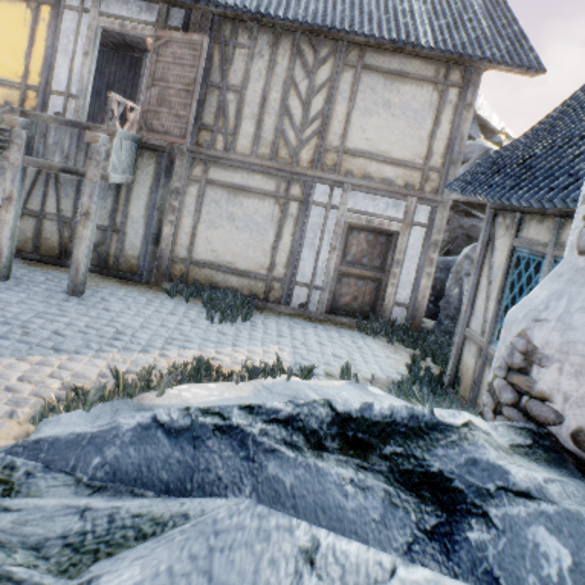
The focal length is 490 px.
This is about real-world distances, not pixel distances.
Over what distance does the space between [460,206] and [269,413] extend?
1253cm

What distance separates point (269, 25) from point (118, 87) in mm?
7505

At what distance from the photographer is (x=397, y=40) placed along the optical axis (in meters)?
9.04

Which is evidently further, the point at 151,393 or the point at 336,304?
the point at 336,304

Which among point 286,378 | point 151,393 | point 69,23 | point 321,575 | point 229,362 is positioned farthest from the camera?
point 69,23

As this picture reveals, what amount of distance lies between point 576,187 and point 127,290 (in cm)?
773

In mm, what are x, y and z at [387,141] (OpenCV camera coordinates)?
(1970, -3194, 10041)

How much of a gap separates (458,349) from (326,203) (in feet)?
13.5

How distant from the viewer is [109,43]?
13789mm

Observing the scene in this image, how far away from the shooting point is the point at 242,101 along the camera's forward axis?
9.66m

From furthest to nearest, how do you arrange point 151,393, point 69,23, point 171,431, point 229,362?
1. point 69,23
2. point 229,362
3. point 151,393
4. point 171,431

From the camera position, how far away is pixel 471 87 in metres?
9.93

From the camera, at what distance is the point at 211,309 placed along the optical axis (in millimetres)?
9145

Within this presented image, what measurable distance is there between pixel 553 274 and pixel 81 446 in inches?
121

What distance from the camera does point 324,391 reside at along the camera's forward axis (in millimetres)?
5974

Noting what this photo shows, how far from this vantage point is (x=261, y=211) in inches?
403

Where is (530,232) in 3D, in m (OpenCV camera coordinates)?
(2.95, -0.78, 6.27)

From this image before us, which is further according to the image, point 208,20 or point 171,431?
point 208,20

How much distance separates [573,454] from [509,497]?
725 millimetres

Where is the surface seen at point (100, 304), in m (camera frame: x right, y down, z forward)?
(-3.36, 0.18, 8.39)

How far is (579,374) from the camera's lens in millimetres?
2930

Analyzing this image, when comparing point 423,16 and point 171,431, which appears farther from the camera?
point 423,16

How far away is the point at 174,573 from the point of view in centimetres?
145
